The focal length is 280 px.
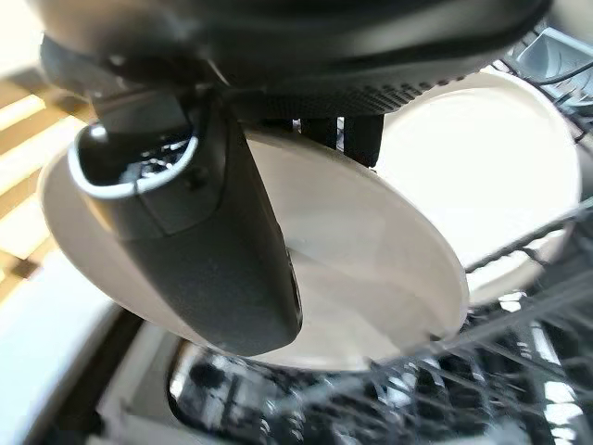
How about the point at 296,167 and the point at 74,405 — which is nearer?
the point at 296,167

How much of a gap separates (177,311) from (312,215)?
0.203 feet

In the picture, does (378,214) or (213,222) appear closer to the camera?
(213,222)

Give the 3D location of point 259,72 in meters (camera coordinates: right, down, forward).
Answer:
(-0.006, -0.029, 0.051)

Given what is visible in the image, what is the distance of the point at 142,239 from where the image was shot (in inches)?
2.45

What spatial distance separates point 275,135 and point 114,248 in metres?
0.12

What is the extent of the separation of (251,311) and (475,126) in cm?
26.5

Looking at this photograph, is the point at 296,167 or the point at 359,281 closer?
the point at 296,167

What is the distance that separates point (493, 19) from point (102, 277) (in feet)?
0.66

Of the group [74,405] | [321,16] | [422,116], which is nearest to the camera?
[321,16]

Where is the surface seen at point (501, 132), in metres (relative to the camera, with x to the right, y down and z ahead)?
(0.175, -0.085, 0.238)

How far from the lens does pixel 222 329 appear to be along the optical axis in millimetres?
90

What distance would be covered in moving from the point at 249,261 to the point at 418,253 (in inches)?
2.97

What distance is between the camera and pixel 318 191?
10.3 centimetres

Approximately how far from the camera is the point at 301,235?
5.18 inches

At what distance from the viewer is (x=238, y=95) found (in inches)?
2.16

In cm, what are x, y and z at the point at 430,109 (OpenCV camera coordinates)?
(12.7, -11.5, 26.5)

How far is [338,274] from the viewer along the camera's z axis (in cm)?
15.0

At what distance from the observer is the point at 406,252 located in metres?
0.12

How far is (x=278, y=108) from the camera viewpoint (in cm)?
6.1

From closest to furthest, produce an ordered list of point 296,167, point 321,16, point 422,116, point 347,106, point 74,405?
point 321,16
point 347,106
point 296,167
point 74,405
point 422,116

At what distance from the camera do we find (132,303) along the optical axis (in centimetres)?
18.2

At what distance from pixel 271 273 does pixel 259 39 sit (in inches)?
2.17
